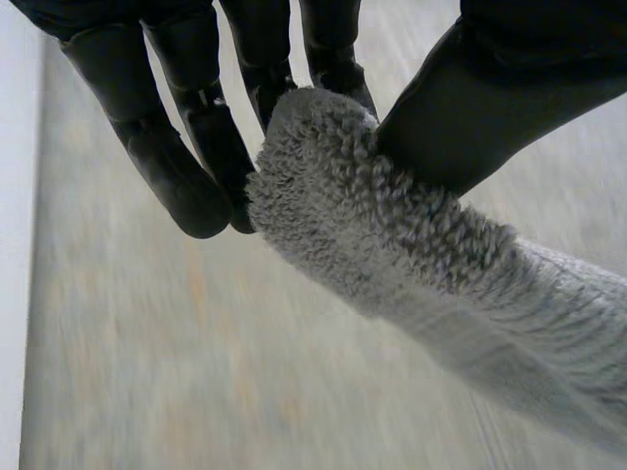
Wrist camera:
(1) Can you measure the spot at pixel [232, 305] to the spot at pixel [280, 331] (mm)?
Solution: 77mm
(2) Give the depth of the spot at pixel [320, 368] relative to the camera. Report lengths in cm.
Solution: 52.4cm
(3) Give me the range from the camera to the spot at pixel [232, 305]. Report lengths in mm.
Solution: 550mm
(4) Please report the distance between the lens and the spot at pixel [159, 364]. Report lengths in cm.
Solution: 51.2cm
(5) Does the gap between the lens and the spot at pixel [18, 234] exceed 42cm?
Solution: yes
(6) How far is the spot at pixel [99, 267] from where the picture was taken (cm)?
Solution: 56.0cm
